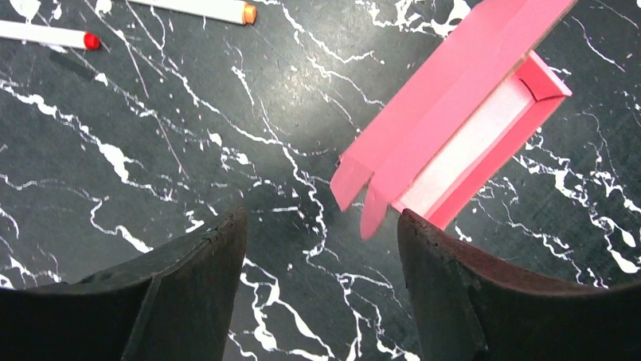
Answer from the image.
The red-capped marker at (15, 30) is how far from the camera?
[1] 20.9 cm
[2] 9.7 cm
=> 1
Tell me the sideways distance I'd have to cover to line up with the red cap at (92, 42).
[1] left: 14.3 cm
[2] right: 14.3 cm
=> 1
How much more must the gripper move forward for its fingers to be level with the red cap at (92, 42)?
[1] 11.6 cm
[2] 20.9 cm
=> 1
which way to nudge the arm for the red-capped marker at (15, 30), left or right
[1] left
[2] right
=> 1
